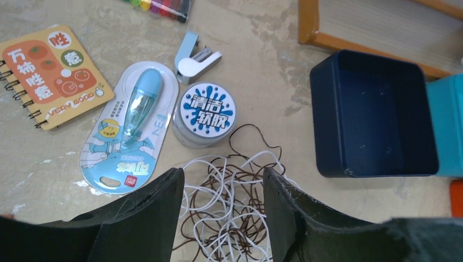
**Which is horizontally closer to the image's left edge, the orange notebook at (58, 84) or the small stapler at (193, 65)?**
the orange notebook

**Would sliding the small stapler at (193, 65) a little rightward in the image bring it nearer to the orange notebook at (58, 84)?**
no

